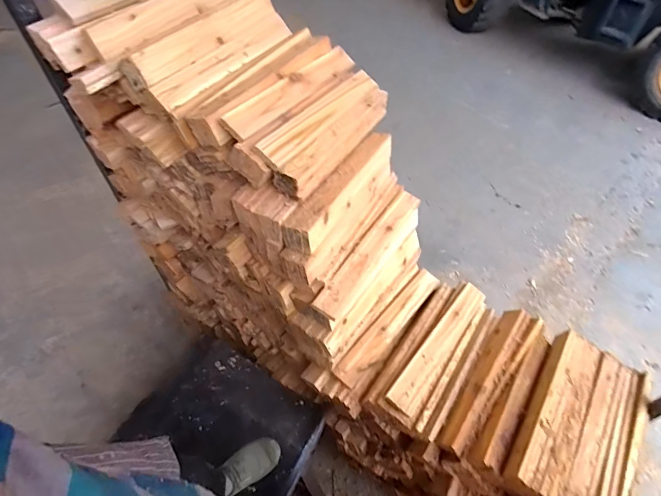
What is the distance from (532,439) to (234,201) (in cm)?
94.9

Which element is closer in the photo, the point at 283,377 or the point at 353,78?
the point at 353,78

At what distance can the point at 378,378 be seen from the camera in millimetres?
1151

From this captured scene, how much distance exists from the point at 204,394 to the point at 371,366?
21.07 inches

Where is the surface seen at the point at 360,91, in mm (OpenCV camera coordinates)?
(85, -448, 1102)

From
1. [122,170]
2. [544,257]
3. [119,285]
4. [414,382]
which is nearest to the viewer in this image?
[414,382]

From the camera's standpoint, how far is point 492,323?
1.266 meters

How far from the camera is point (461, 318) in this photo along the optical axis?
1.223 m

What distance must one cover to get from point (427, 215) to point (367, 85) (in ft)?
5.945

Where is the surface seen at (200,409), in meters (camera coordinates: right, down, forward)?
(-0.397, 0.494, 1.179)

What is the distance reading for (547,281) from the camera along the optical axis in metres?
2.497

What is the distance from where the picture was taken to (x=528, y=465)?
3.081 ft

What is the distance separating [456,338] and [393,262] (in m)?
0.305

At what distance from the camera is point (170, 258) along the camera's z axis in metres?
1.476

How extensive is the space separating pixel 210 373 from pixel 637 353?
2.377 metres

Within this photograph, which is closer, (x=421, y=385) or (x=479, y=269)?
(x=421, y=385)

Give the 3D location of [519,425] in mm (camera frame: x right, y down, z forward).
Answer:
(502, 473, 1026)

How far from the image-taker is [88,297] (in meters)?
2.414

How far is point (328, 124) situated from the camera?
1.007m

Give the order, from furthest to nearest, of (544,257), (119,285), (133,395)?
(544,257) → (119,285) → (133,395)

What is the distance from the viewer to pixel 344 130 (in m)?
1.042

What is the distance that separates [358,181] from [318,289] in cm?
31.2
